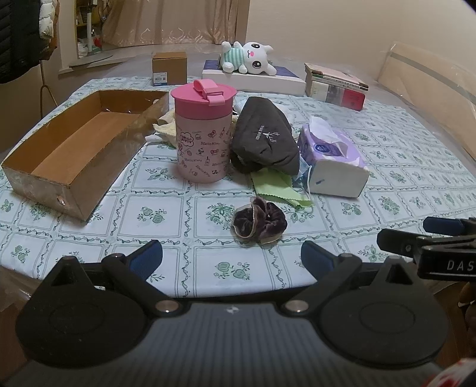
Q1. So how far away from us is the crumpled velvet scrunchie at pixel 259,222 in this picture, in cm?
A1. Maybe 24.8 cm.

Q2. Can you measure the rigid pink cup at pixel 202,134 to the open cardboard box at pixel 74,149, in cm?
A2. Roughly 29.5 cm in a straight line.

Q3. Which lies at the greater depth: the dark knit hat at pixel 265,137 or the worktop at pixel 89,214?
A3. The dark knit hat.

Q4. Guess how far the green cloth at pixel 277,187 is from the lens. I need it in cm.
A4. The green cloth at pixel 277,187 sits about 32.5 cm away.

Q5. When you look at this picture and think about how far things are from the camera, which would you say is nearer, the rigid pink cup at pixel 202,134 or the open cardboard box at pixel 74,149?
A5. The rigid pink cup is nearer.

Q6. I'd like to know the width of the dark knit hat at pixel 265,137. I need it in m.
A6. About 0.094 m, judging by the image.

